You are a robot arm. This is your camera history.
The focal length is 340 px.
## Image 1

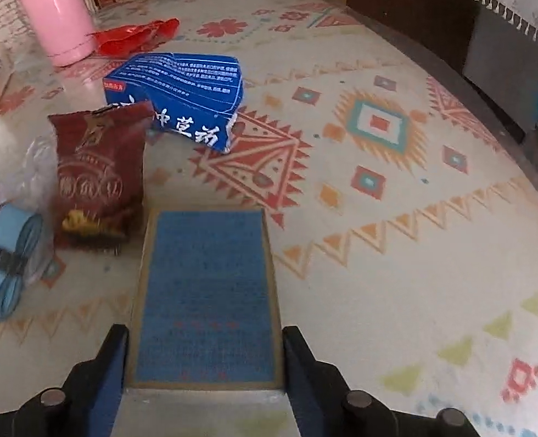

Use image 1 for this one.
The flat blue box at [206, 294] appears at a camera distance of 11 centimetres.
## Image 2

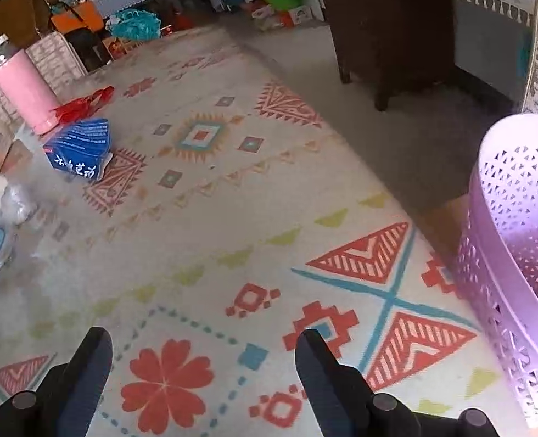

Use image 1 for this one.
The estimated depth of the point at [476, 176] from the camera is 19 centimetres.
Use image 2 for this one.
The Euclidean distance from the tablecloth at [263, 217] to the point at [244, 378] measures 10 centimetres.
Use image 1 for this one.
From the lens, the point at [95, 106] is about 25 centimetres away.
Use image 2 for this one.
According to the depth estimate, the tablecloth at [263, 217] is 22 centimetres from the camera.
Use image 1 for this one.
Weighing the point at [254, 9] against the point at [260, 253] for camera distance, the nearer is the point at [260, 253].
